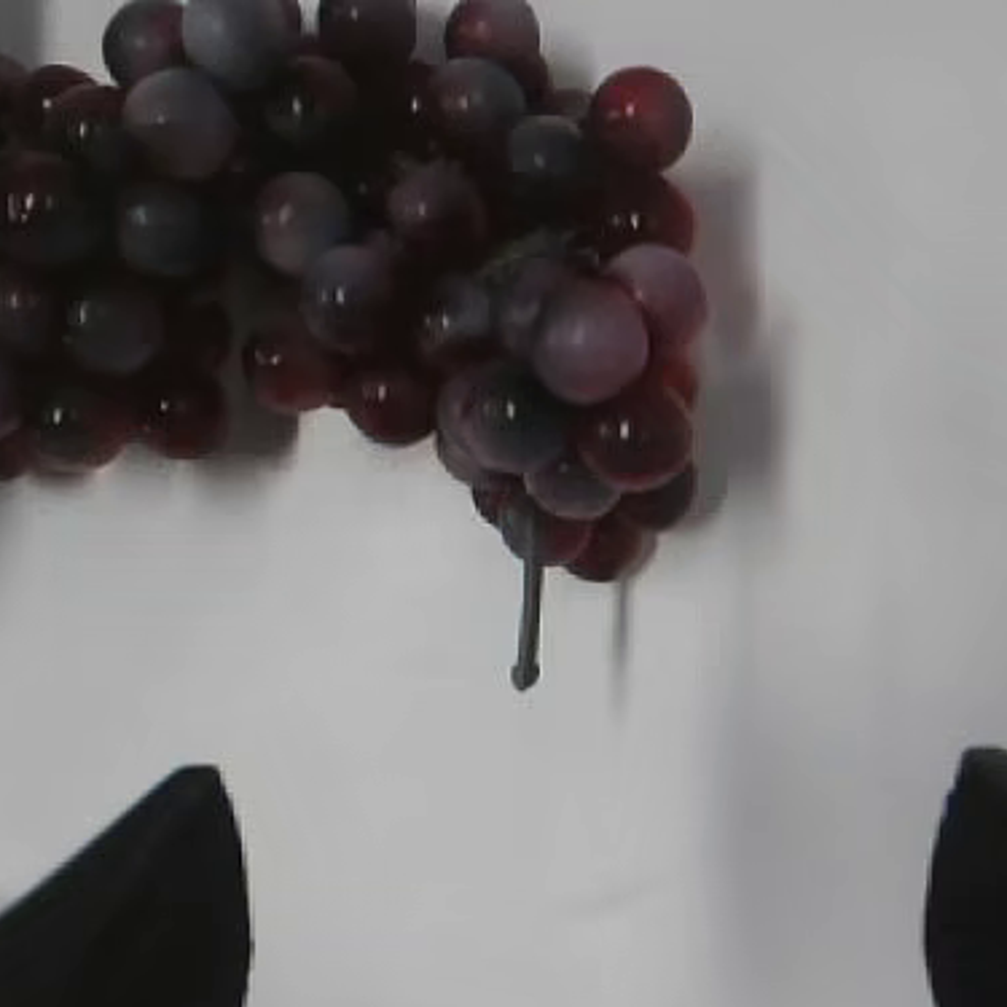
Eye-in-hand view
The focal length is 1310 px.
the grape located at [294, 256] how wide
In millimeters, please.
about 17 millimeters
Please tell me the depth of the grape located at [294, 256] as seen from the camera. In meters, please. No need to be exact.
about 0.23 meters
